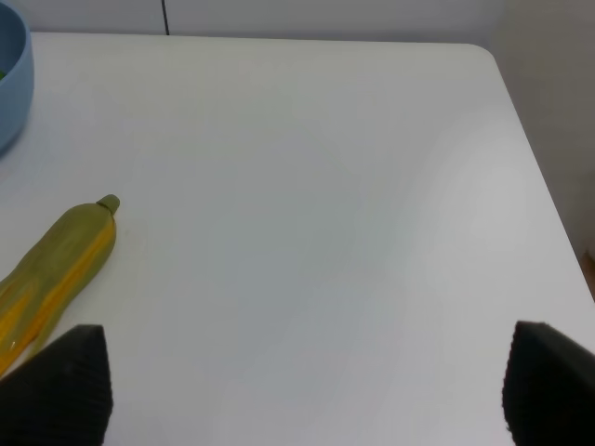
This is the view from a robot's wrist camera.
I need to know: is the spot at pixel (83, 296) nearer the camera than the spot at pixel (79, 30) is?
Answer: yes
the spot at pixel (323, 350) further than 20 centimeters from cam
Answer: yes
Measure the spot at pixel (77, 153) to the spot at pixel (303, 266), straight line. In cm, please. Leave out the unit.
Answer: 24.8
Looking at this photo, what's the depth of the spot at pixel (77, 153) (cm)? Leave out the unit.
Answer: 54.4
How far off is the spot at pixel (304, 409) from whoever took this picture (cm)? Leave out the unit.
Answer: 39.5
